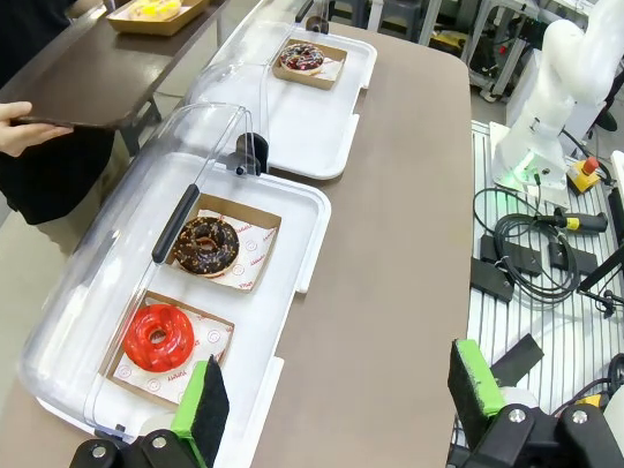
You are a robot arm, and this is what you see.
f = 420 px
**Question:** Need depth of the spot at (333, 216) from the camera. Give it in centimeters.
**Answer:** 67.0

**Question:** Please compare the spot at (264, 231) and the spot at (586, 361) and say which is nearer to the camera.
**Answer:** spot at (264, 231)

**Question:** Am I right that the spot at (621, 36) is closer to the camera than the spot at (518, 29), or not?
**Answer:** yes

